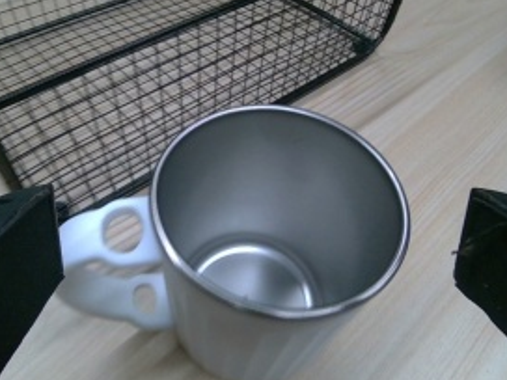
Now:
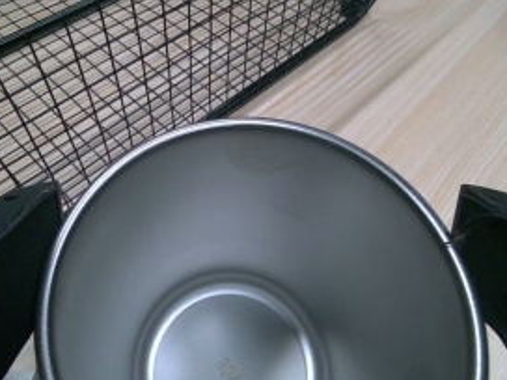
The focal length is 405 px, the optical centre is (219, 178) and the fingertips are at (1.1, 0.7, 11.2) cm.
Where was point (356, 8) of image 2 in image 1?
[365, 46]
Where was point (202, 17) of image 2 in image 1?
[240, 46]
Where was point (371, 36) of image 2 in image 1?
[377, 69]
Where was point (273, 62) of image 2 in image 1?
[293, 84]
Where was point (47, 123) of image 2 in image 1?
[128, 111]
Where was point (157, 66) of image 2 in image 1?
[208, 78]
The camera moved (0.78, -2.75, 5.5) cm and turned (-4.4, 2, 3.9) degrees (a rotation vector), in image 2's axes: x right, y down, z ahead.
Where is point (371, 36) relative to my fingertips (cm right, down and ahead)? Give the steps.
Match in image 1: (377, 69)
Lens distortion: small
Corrected for the turn = (377, 69) rotated by (4.4, -2, -3.9) degrees = (356, 26)
Disparity in x = 356 − 371 = -15 px
Pixels from centre = 356 − 219 = 137 px
Depth = (focal length × move right − pixels from centre × move ahead) / disparity = (405 × 0.78 − 137 × 5.5) / (-15) = (315.9 − 753.5) / (-15) = -437.6 / (-15) = 29.2 cm
Right of the camera = (x − centre x) × depth / focal length = (371 − 219) × 29.2 / 405 = 11.0 cm
Down from the camera = (y − centre y) × depth / focal length = (36 − 178) × 29.2 / 405 = -10.2 cm
Offset = (right, down, depth) − fingertips = (11.0, -10.2, 29.2) − (1.1, 0.7, 11.2) = (9.9, -10.9, 18.0) cm
Would the fingertips close on that exact spot? no
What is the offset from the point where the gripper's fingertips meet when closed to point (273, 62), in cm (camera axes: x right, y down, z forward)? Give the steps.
Match in image 1: (293, 84)
Lens distortion: small
Corrected for the turn = (293, 84) rotated by (4.4, -2, -3.9) degrees = (272, 47)
Disparity in y = 47 − 62 = -15 px
Pixels from centre = 47 − 178 = -131 px
Depth = (focal length × move down − pixels from centre × move ahead) / disparity = (405 × (-2.75) − (-131) × 5.5) / (-15) = (-1113.75 − (-720.5)) / (-15) = -393.25 / (-15) = 26.2 cm
Right of the camera = (x − centre x) × depth / focal length = (273 − 219) × 26.2 / 405 = 3.5 cm
Down from the camera = (y − centre y) × depth / focal length = (62 − 178) × 26.2 / 405 = -7.5 cm
Offset = (right, down, depth) − fingertips = (3.5, -7.5, 26.2) − (1.1, 0.7, 11.2) = (2.4, -8.2, 15.0) cm
Would the fingertips close on that exact spot? no
